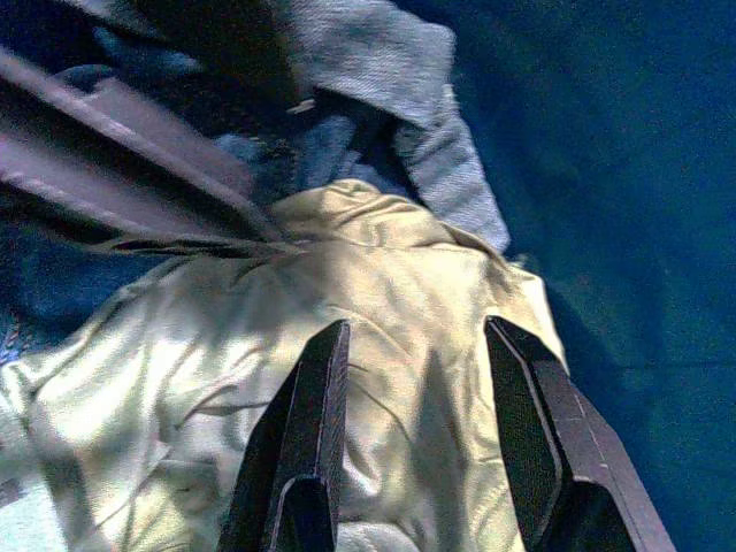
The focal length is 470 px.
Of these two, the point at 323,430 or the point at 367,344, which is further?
the point at 367,344

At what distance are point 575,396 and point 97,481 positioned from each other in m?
0.111

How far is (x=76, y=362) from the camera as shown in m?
0.129

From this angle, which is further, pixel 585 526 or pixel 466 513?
pixel 466 513

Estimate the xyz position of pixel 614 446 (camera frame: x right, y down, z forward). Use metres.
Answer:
(0.039, 0.027, 0.073)

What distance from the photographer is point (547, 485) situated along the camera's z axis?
0.073 meters

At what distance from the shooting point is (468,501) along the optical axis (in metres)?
0.120

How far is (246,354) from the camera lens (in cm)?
12.3

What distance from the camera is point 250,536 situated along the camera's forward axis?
0.214ft

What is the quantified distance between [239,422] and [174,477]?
0.069 ft

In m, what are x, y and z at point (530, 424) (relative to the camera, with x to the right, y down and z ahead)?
(0.029, 0.027, 0.081)

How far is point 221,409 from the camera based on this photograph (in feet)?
0.386

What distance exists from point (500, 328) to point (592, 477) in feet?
0.115

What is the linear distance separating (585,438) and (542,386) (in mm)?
13

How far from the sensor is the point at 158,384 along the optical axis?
0.391 feet

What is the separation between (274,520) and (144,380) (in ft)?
0.234

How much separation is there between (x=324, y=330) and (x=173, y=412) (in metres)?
0.049

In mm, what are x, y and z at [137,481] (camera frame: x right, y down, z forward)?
(-57, 52, 115)

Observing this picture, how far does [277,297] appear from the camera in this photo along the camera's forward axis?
0.134 metres

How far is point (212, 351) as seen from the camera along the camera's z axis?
12.5 centimetres

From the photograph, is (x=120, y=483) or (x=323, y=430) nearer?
(x=323, y=430)
